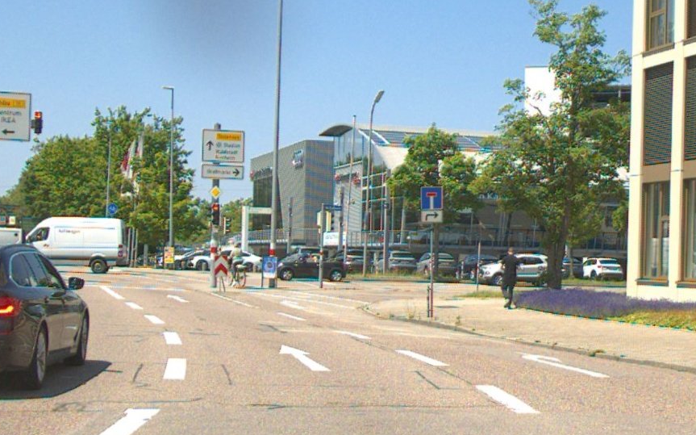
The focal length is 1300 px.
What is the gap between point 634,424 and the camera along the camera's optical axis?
11.4 meters

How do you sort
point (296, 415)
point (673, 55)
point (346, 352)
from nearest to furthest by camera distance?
1. point (296, 415)
2. point (346, 352)
3. point (673, 55)

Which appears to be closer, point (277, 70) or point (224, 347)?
point (224, 347)

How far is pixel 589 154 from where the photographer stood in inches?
2099

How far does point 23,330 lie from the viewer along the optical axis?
516 inches

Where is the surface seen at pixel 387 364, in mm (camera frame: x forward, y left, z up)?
(17846, -550, -1919)

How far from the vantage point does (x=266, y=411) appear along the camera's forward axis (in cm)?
1178

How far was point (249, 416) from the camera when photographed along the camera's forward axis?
11367mm

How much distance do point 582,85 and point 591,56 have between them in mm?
1225

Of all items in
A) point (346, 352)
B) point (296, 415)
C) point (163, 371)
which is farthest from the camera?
point (346, 352)

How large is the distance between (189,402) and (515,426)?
326 cm

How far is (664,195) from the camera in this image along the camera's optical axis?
4082cm

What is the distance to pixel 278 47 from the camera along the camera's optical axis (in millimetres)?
55578

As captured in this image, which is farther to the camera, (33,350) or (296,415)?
(33,350)

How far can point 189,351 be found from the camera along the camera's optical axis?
1886cm

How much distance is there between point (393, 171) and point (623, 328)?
41402 mm

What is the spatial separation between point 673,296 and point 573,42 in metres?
17.3

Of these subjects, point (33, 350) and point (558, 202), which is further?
point (558, 202)

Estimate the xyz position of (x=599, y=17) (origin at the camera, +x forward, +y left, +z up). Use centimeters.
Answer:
(5391, -1050, 798)

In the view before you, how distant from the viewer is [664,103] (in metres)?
40.6

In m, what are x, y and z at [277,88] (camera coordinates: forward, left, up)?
(55.51, 2.95, 5.19)

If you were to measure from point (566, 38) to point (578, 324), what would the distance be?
2414 cm

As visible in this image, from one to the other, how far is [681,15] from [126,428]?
32.1 m
